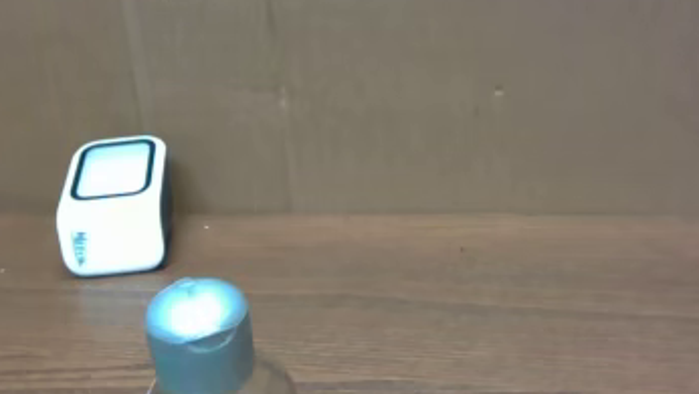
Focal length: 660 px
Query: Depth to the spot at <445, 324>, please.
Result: Approximately 460 mm
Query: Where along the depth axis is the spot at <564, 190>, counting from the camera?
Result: Approximately 609 mm
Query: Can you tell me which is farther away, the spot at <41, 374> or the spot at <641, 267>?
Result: The spot at <641, 267>
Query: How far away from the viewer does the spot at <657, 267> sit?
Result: Approximately 519 mm
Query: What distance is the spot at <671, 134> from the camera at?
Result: Approximately 579 mm
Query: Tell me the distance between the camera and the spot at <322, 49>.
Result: Approximately 594 mm
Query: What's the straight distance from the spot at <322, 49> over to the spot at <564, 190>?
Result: Approximately 251 mm
